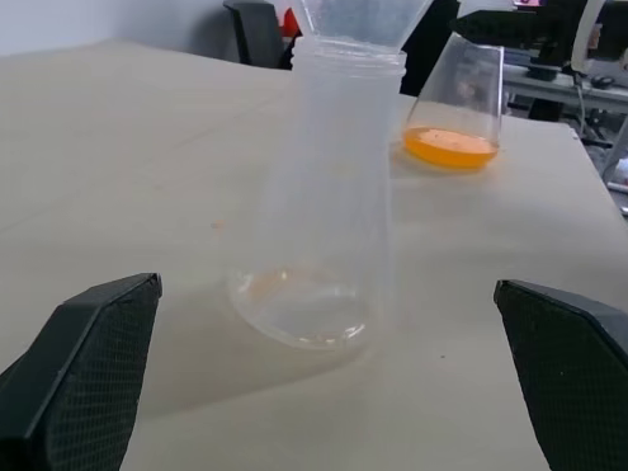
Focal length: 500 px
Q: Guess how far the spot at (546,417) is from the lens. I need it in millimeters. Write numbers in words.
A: Eighty-two millimetres
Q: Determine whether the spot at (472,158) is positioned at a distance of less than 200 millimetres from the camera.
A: Nope
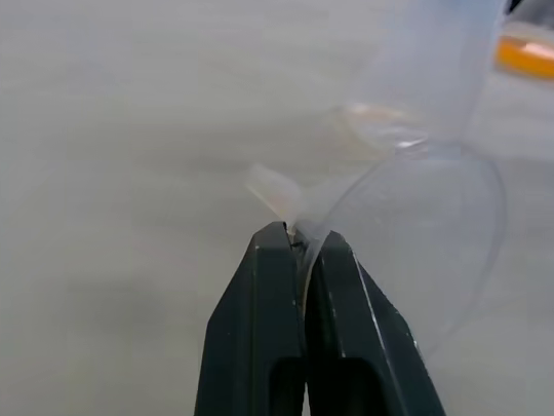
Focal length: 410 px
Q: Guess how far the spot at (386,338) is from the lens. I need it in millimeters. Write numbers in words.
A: Sixty-two millimetres
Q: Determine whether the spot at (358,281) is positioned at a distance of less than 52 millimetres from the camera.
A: Nope
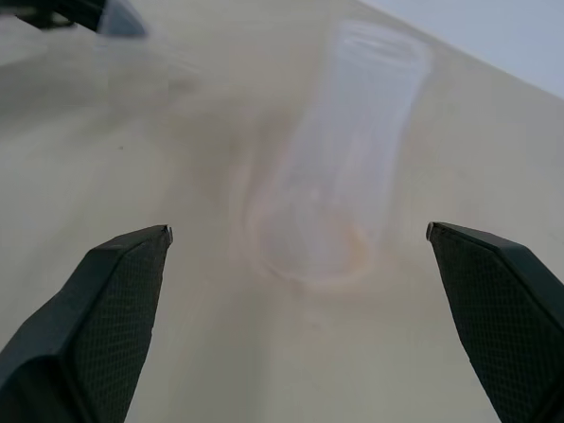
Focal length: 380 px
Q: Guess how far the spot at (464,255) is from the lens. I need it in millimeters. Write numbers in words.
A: Eighty-three millimetres
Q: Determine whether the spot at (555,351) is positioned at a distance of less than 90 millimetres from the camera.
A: Yep
